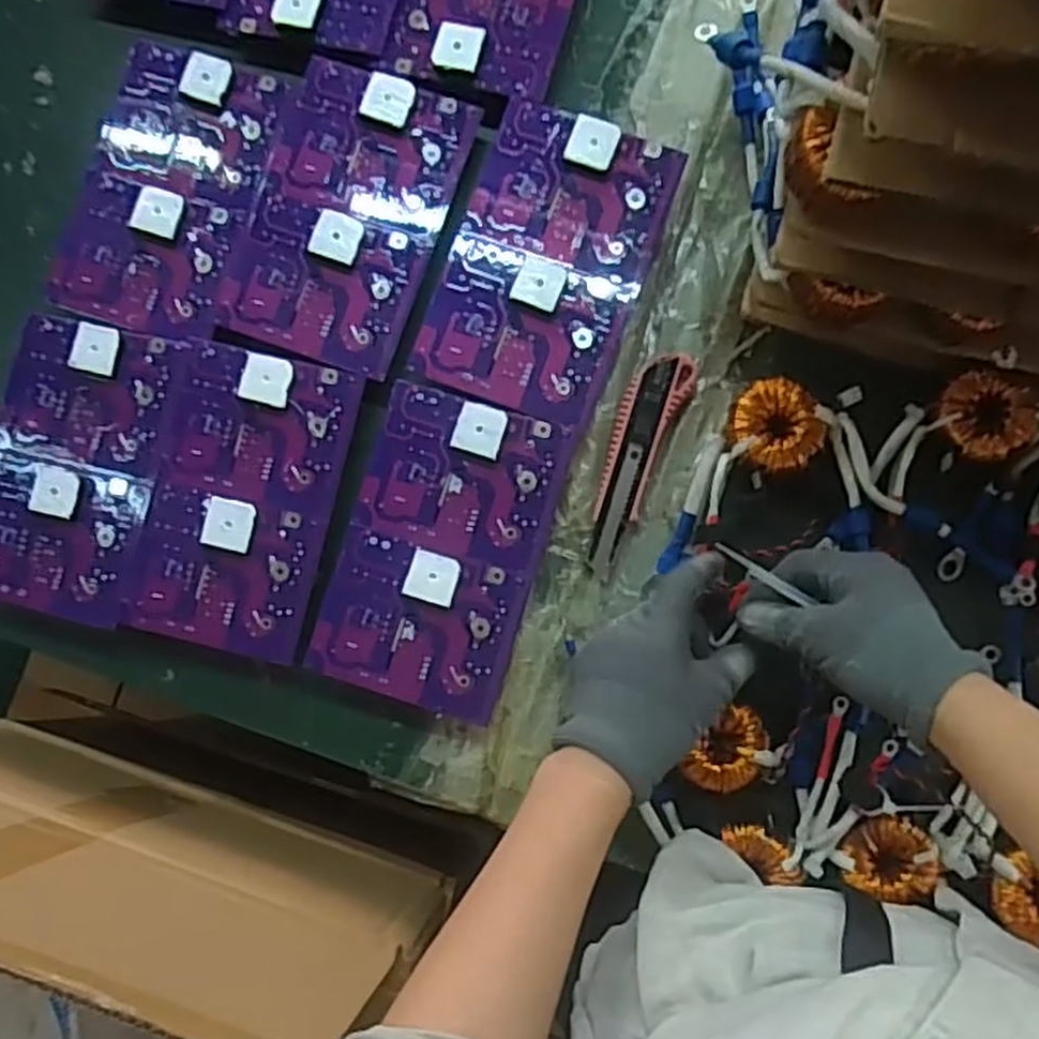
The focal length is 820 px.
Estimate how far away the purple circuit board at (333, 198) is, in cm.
55.7
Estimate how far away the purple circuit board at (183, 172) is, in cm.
56.8
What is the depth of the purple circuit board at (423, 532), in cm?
52.7
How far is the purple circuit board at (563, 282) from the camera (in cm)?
54.1
